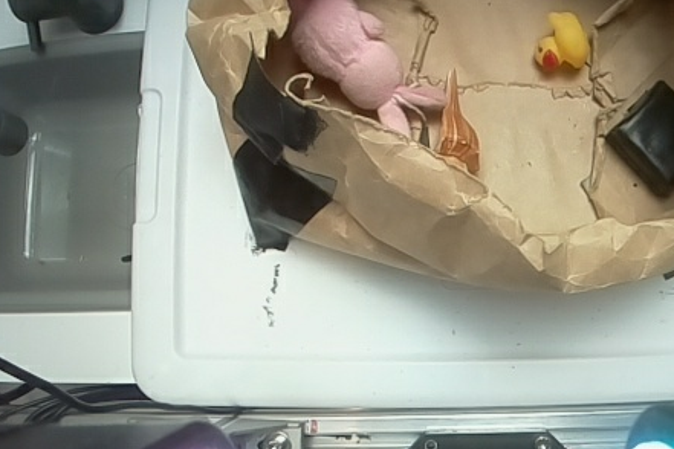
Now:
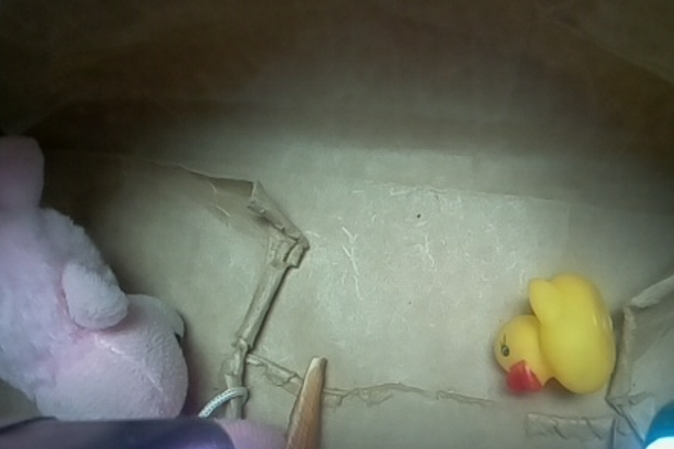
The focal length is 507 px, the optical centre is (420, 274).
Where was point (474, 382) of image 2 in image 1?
[525, 76]
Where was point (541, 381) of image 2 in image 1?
[559, 61]
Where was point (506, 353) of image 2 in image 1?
[541, 50]
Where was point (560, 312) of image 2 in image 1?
[563, 26]
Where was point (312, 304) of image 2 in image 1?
[443, 49]
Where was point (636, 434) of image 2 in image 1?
[605, 90]
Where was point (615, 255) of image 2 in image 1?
[586, 12]
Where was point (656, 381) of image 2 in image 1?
[612, 66]
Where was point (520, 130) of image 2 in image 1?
out of view
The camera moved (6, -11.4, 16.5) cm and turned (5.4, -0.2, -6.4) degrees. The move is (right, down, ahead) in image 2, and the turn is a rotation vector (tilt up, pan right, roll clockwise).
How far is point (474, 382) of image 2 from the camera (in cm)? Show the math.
Match in image 1: (525, 76)
Lens distortion: small
With the camera's turn undone = (525, 76) rotated by (-5.4, 0.2, 6.4) degrees = (542, 142)
Disparity in y = 142 - 382 = -240 px
Pixels from centre = 142 - 274 = -132 px
Depth = (focal length * move down - pixels from centre * move ahead) / disparity = (507 * (-11.4) - (-132) * 16.5) / (-240) = (-5779.8 - (-2178)) / (-240) = -3601.8 / (-240) = 15.0 cm
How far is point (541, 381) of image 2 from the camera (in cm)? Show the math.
Match in image 1: (559, 61)
Lens distortion: small
With the camera's turn undone = (559, 61) rotated by (-5.4, 0.2, 6.4) degrees = (576, 131)
Disparity in y = 131 - 381 = -250 px
Pixels from centre = 131 - 274 = -143 px
Depth = (focal length * move down - pixels from centre * move ahead) / disparity = (507 * (-11.4) - (-143) * 16.5) / (-250) = (-5779.8 - (-2359.5)) / (-250) = -3420.3 / (-250) = 13.7 cm
